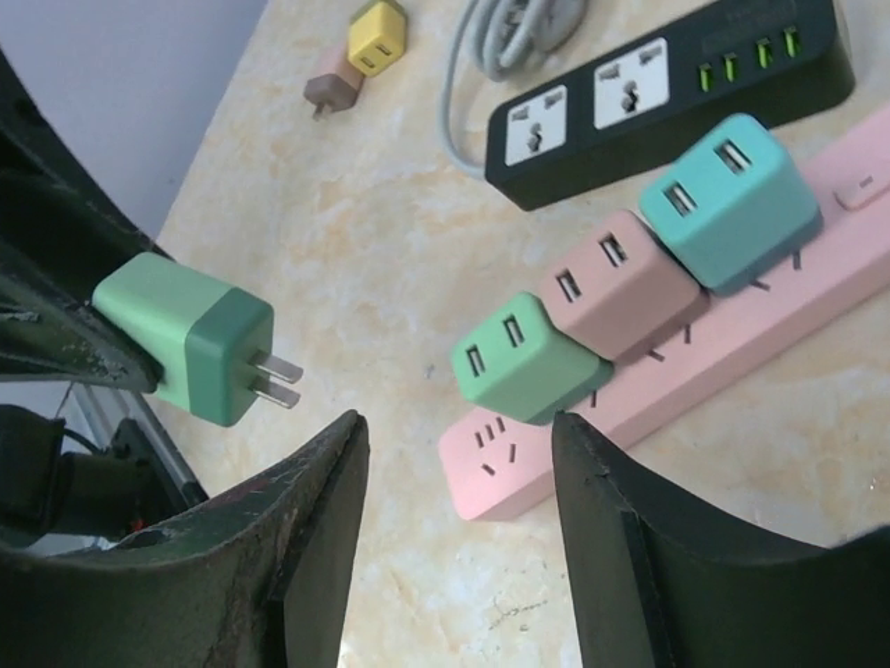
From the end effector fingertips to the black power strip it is 18.2 centimetres.
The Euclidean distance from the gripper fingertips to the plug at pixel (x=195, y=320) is 8.2 centimetres.
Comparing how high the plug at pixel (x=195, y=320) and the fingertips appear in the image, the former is higher.
